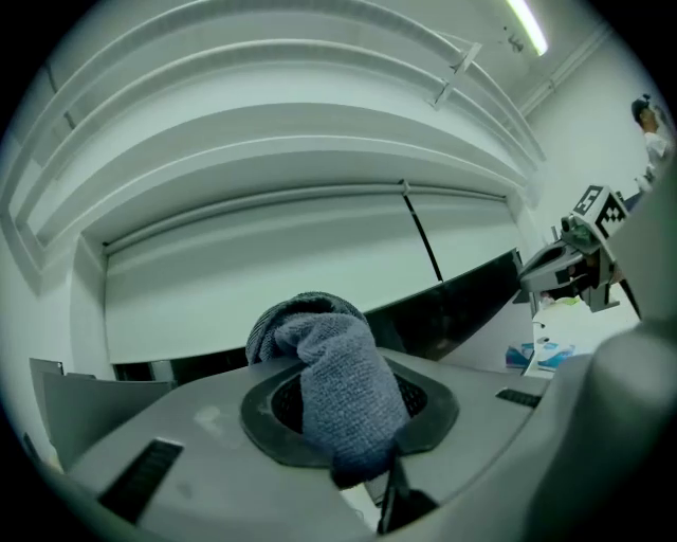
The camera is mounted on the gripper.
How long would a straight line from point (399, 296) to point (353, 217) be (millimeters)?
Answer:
About 417 millimeters
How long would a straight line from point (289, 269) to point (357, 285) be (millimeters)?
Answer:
About 274 millimeters
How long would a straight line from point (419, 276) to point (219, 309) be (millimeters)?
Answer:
About 860 millimeters
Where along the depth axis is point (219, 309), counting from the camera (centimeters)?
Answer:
About 49.7 centimeters
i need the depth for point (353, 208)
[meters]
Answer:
About 0.742 meters
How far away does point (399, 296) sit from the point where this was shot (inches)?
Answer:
About 26.3 inches
